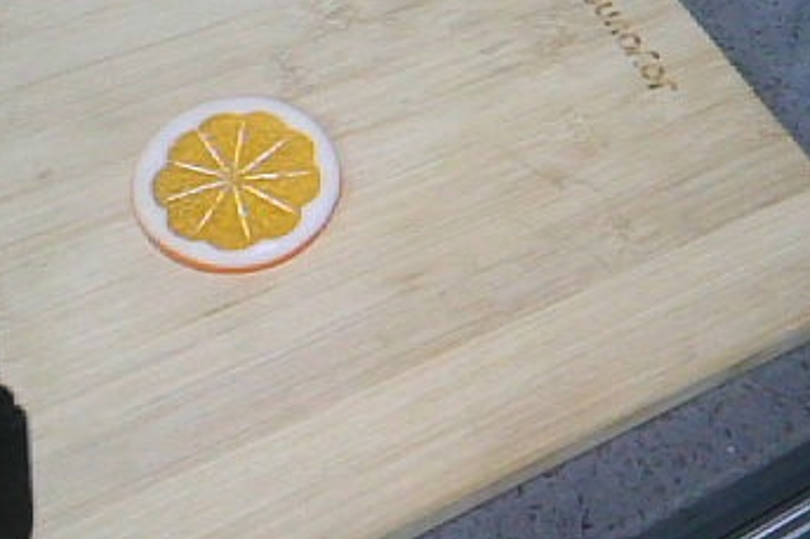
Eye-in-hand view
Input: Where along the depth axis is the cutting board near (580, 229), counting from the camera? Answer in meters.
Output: 0.327 m
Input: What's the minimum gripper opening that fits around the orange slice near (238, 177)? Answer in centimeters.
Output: 5.6 cm
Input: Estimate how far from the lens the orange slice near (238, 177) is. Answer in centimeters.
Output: 32.4 cm
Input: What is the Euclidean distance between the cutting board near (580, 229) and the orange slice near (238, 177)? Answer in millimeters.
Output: 97 mm
